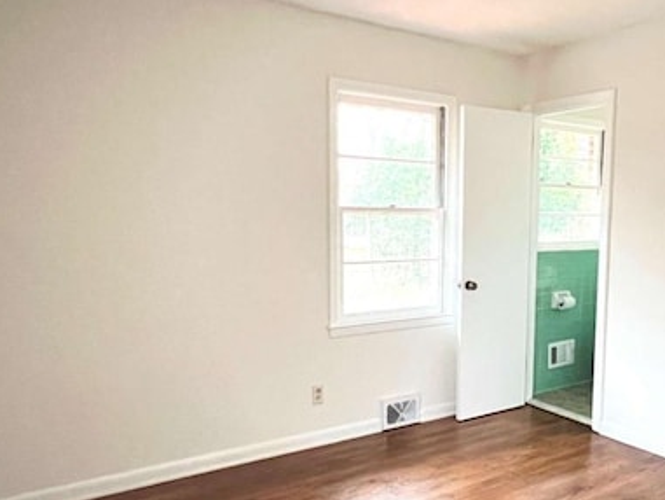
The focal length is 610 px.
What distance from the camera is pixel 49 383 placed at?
2.89 m

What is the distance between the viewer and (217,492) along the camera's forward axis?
9.86 feet

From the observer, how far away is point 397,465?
3231 millimetres

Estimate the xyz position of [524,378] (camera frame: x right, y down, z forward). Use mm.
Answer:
(1374, 917, 4178)

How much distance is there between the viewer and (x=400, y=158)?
12.6 ft

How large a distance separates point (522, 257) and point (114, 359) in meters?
2.63

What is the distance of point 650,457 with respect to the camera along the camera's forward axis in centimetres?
324

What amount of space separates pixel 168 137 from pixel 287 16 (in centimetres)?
93

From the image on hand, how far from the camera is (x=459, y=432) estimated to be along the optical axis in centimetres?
370

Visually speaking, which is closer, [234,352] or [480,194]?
[234,352]

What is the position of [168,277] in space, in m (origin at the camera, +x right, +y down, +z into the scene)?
(-0.80, 0.14, 3.12)

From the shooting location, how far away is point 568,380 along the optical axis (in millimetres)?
4612

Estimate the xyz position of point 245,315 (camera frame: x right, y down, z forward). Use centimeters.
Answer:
(-46, 36, 332)

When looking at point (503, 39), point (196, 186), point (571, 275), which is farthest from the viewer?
point (571, 275)

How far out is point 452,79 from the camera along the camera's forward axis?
394cm

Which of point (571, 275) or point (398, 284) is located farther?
point (571, 275)

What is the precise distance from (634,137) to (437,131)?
1205 mm

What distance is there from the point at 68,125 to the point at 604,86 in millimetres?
2931

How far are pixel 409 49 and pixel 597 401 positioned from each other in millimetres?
2487

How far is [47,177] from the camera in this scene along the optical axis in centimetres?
286

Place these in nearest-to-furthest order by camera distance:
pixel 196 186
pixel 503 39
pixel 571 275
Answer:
1. pixel 196 186
2. pixel 503 39
3. pixel 571 275

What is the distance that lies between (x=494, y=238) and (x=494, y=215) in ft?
0.49
